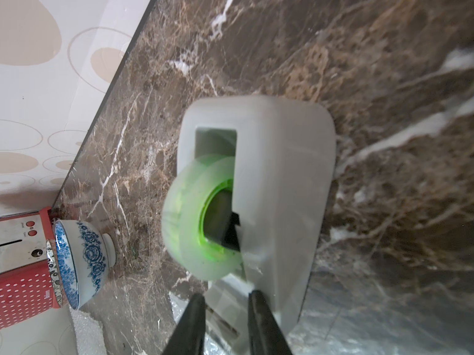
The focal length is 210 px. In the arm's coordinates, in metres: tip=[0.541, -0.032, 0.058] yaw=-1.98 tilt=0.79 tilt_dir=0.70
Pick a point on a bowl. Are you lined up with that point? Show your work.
Bowl: pixel (85, 249)
Where the gripper would land, going straight down: (242, 291)
Gap right in the image ≈ -0.241 m
Gap up in the image ≈ -0.050 m, after correcting for the viewing angle (in raw pixels, the point is above the landing spot)
Image right, in the arm's axes = (cos(yaw), sin(yaw)) = (cos(-1.98), sin(-1.98)) = (-0.398, -0.917)
Image up, in the arm's axes = (-sin(yaw), cos(yaw)) = (0.917, -0.398)
Move = gap right × image right + gap up × image up = -0.241 × (-0.398, -0.917) + (-0.050) × (0.917, -0.398) = (0.050, 0.241) m
Target = tip + move = (0.541, -0.032) + (0.050, 0.241) = (0.591, 0.209) m
Length of the move = √(0.050² + 0.241²) = 0.246 m
Lined up (within 0.02 m)? 0.246 ≥ 0.02, so no
